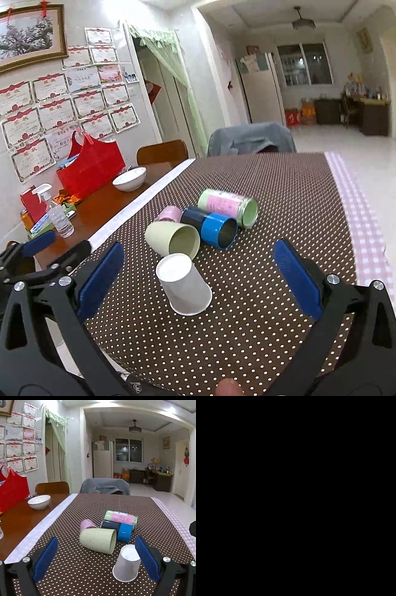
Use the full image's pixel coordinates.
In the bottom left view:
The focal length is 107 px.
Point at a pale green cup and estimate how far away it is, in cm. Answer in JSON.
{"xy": [97, 540], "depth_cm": 29.4}
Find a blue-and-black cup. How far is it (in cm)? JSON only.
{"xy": [117, 529], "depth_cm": 34.8}
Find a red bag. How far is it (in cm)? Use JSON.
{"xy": [8, 492], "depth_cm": 65.2}
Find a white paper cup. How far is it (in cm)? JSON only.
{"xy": [127, 563], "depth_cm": 20.2}
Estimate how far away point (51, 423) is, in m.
1.339
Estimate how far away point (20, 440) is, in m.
0.837
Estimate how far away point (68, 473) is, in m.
2.406
